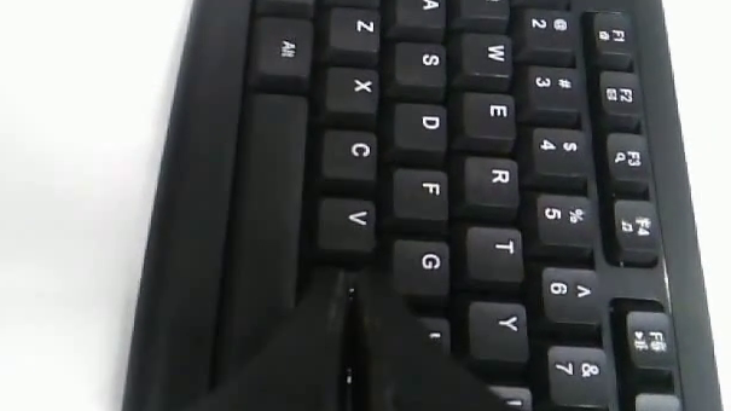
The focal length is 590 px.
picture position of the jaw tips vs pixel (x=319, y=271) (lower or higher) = lower
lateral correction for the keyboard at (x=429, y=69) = right
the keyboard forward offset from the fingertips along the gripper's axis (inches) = 2.6
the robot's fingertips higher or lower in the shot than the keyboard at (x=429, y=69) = lower
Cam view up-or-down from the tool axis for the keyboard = up
